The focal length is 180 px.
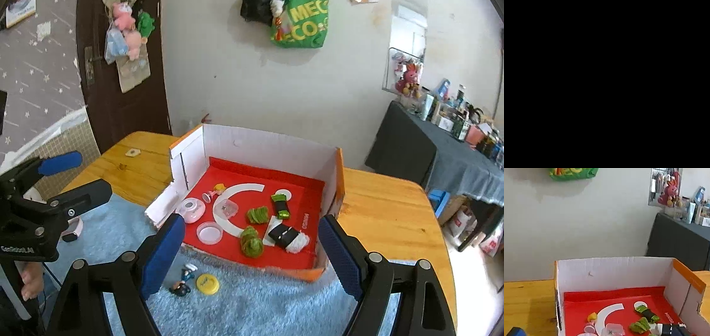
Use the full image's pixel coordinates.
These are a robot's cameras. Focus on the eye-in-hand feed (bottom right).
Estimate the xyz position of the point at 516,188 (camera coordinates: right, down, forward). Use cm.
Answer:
(-65.7, -49.5, 117.9)

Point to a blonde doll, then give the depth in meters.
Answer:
(591, 319), 0.353 meters

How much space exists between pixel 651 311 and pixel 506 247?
1326 mm

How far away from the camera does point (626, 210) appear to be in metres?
1.453

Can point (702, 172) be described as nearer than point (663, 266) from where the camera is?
No

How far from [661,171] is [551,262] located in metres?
1.212

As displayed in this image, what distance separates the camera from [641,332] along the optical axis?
13.09 inches

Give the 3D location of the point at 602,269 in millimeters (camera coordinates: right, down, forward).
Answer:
(-11, 39, 409)

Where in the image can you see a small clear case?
(613, 331)

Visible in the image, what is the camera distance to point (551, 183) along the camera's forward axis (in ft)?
4.052

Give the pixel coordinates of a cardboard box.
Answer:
(613, 273)

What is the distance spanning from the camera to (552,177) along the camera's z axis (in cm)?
113.9

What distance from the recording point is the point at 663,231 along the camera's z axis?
1.412 meters

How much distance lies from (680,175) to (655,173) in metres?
0.266

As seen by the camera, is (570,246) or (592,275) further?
(570,246)

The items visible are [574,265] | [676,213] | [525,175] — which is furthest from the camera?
[676,213]

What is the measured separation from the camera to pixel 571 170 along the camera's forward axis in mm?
1108

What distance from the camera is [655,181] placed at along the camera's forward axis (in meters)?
1.410

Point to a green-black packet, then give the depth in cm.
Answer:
[646,311], 39.1 cm

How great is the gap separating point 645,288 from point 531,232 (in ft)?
3.774

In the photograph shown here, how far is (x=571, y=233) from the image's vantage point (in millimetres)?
1416
